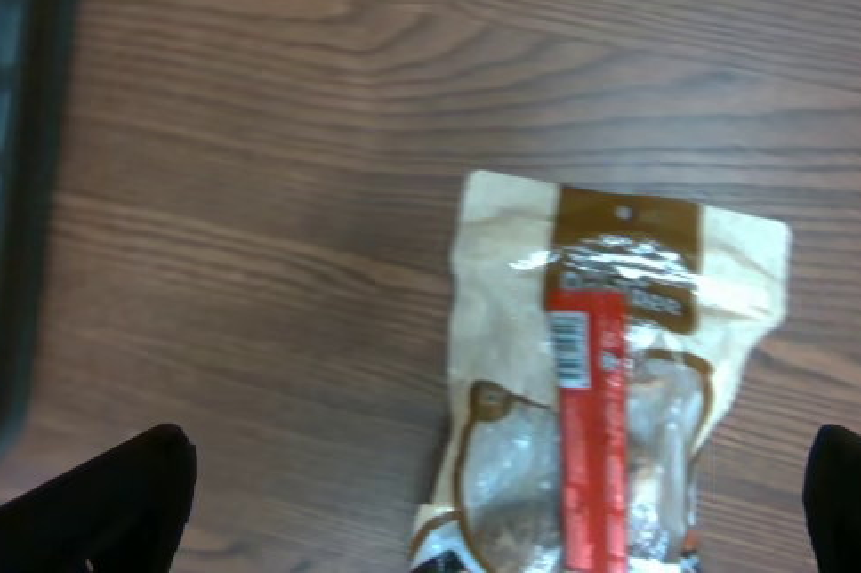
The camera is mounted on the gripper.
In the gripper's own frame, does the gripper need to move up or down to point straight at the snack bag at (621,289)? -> Down
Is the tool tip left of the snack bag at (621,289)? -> Yep
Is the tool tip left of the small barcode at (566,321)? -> Yep
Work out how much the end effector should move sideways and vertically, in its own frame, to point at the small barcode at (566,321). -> 0.033 m to the right, then 0.064 m down
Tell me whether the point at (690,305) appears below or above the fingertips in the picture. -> Above
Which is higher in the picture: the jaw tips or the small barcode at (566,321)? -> The small barcode at (566,321)
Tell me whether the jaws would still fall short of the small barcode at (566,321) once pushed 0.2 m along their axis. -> Nope
